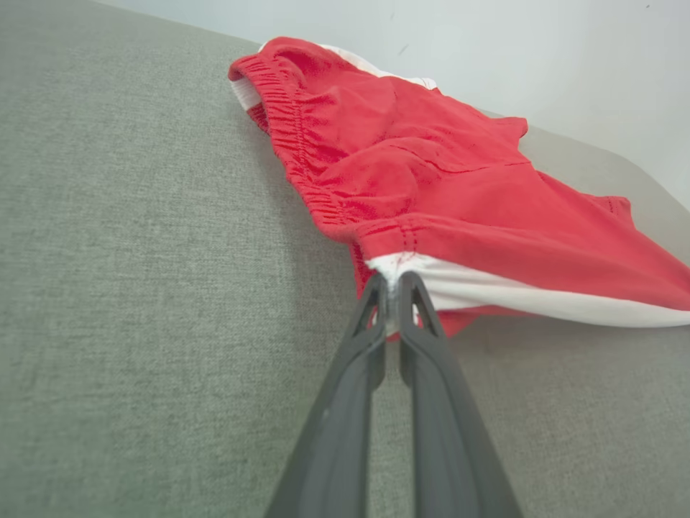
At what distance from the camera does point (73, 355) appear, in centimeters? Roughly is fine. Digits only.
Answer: 12
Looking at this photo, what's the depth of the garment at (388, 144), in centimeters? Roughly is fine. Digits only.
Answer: 20
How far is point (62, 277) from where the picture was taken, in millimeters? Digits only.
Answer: 138
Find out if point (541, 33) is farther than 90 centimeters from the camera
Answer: no
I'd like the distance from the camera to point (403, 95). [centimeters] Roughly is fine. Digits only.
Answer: 29
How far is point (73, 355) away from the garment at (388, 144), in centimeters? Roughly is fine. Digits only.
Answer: 17
